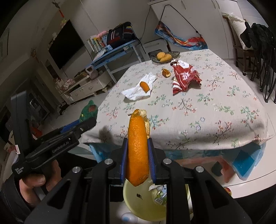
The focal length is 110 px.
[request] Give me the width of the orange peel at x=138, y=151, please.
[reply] 2.0 centimetres.
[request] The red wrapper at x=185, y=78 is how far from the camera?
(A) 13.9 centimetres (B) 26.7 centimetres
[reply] (B) 26.7 centimetres
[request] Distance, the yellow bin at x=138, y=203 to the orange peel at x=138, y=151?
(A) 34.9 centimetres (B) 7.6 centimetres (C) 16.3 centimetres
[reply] (A) 34.9 centimetres
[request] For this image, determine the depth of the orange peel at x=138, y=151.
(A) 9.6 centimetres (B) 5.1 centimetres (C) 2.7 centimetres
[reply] (A) 9.6 centimetres
